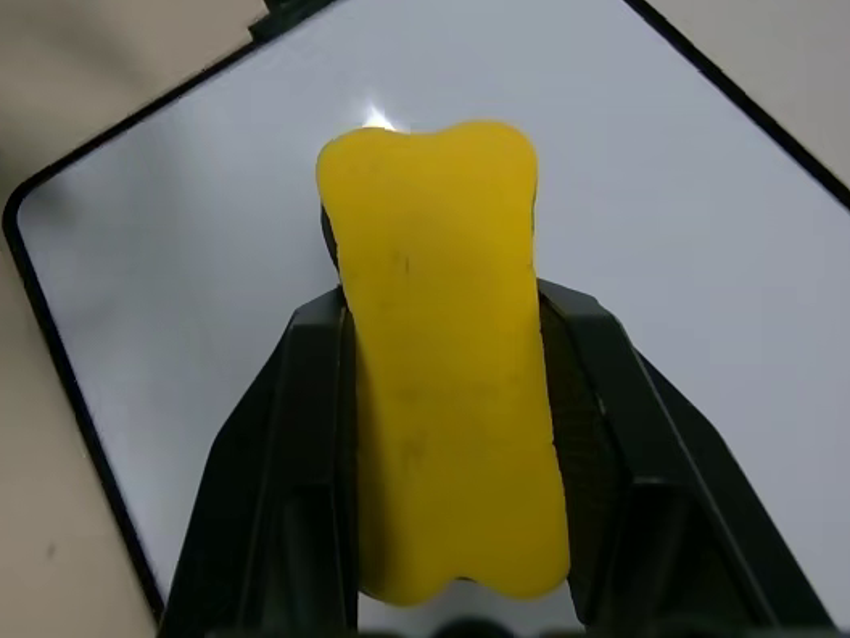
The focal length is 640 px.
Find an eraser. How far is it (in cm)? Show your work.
Pixel: (441, 350)
Edge pixels: (424, 134), (461, 577)
Size in the image = √((461 - 424)² + (577 - 134)²) = 445 px
Real size ≈ 6.1 cm
Distance = focal length · real size / size in the image = 640 · 6.1 / 445 = 8.8 cm
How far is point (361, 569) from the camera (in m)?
0.077
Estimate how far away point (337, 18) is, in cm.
17.5
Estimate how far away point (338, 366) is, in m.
0.075
